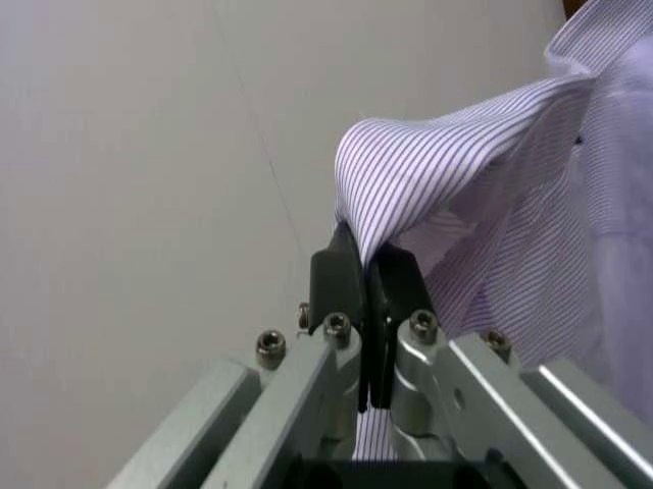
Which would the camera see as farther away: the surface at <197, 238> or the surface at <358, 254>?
the surface at <197, 238>
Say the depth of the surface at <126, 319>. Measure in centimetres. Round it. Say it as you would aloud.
fifty centimetres
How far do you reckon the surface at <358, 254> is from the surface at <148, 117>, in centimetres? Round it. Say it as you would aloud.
fifty-one centimetres
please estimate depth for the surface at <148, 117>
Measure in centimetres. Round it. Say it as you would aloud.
fifty-two centimetres
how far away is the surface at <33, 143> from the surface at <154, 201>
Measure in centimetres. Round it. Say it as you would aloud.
eighteen centimetres
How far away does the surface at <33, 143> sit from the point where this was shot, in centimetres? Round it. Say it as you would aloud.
forty-eight centimetres
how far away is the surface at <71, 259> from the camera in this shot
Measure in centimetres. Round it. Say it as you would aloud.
forty-nine centimetres
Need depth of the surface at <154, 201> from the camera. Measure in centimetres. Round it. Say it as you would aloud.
fifty-one centimetres
